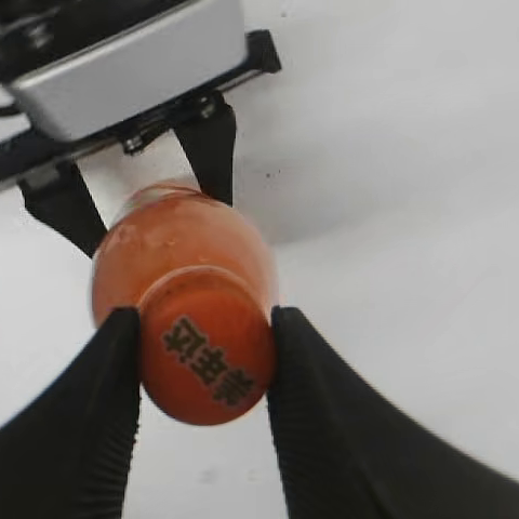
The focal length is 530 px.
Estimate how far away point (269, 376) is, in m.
0.110
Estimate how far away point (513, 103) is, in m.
0.363
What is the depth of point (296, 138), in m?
0.351
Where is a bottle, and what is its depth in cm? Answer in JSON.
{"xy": [201, 329], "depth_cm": 10.7}
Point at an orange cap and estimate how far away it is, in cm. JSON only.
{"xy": [208, 356], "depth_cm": 10.8}
